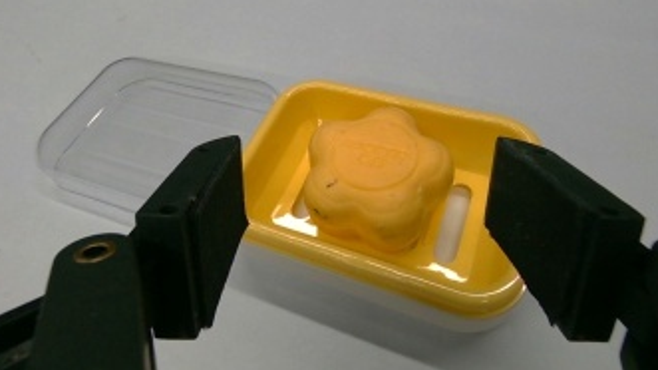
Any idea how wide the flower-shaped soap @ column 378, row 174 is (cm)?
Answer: 6.0
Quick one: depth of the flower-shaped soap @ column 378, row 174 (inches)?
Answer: 6.8
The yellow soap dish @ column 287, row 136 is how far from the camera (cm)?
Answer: 22.4
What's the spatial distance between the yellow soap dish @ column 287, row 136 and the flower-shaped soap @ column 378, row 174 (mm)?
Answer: 67
